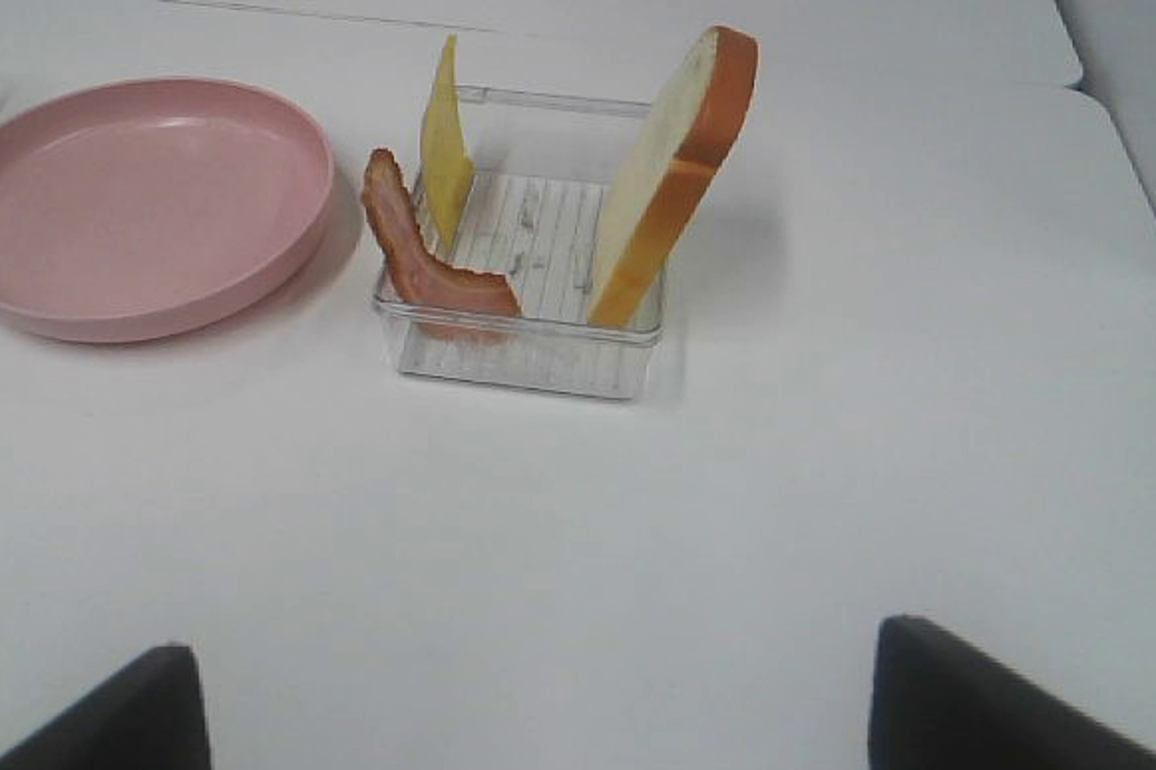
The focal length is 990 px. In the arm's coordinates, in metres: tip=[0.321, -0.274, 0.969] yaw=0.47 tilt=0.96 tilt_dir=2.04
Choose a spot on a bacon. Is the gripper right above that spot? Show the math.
Bacon: at (424, 279)
Spot straight below the gripper: below the image
Gap right in the image ≈ -0.037 m
Gap up in the image ≈ 0.283 m
Image right, in the arm's axes = (cos(yaw), sin(yaw)) = (cos(0.47), sin(0.47)) = (0.892, 0.453)
Image up, in the arm's axes = (-sin(yaw), cos(yaw)) = (-0.453, 0.892)
Move = gap right * image right + gap up * image up = -0.037 * (0.892, 0.453) + 0.283 * (-0.453, 0.892) = (-0.161, 0.236) m
New position = tip + move = (0.321, -0.274) + (-0.161, 0.236) = (0.160, -0.038) m
Length of the move = sqrt((-0.161)^2 + 0.236^2) = 0.286 m
Lined up (within 0.02 m)? 0.286 >= 0.02, so no
